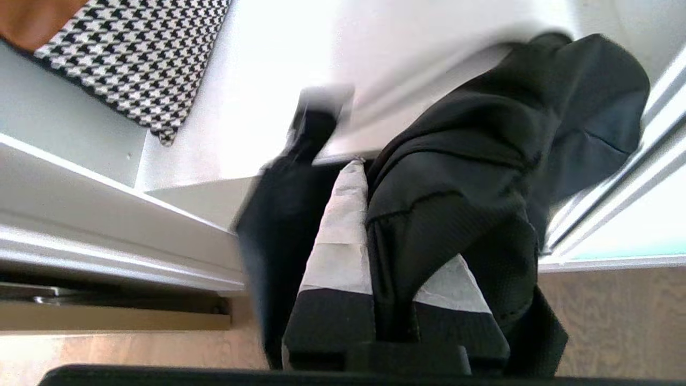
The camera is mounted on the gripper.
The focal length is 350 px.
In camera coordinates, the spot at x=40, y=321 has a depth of 555 mm.
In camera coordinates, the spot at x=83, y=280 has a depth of 656 mm.
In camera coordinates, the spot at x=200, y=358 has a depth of 1025 mm.
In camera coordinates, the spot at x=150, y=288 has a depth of 766 mm.
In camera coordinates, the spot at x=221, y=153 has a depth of 590 mm.
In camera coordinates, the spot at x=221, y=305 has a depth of 1013 mm.
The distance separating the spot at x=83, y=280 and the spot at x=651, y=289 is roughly 1178 mm.
